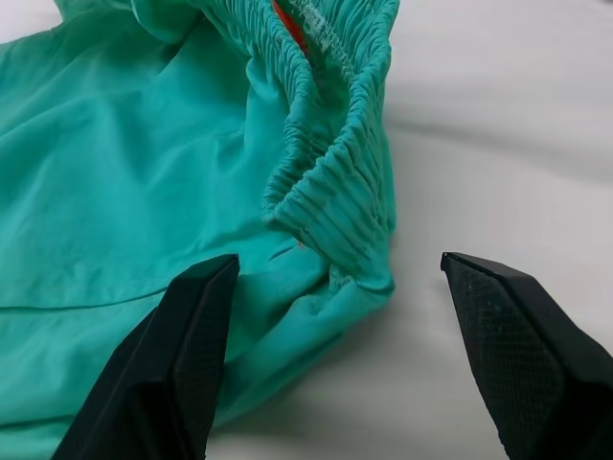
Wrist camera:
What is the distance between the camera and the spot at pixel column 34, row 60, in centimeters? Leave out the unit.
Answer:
20.4
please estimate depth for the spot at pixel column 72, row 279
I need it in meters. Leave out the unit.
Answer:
0.120
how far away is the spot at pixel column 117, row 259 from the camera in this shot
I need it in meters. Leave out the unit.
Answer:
0.122
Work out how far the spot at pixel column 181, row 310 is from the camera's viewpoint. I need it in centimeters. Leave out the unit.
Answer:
7.0
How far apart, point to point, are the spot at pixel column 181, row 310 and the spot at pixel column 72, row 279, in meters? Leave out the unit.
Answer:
0.071
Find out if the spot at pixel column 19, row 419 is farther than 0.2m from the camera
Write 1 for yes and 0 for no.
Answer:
0
